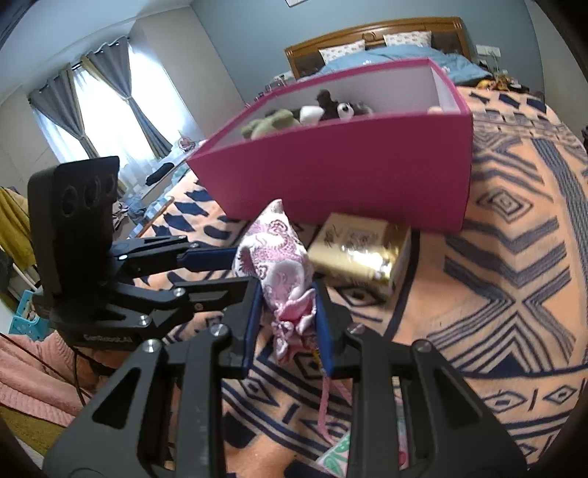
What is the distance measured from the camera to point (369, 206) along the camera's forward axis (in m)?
0.180

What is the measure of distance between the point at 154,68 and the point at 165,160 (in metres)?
1.181

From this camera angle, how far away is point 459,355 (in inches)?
3.71

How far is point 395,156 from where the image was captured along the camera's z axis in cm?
13.2

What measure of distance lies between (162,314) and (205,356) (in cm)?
5.2

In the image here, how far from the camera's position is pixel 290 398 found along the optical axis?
0.124m

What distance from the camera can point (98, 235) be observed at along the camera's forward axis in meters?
0.128

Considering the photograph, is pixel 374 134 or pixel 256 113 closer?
pixel 374 134

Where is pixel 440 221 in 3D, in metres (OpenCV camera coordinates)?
(0.126, -0.007, 0.151)

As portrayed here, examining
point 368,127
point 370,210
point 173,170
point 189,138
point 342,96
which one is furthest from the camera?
point 189,138

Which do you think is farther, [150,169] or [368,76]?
[150,169]

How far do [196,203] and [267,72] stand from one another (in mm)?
2542

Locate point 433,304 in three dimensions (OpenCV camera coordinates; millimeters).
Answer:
(105, 52, 128)

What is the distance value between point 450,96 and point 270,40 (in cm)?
261.8

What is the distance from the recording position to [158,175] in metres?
2.104

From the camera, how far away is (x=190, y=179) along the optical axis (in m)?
0.558

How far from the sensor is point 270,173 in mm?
203
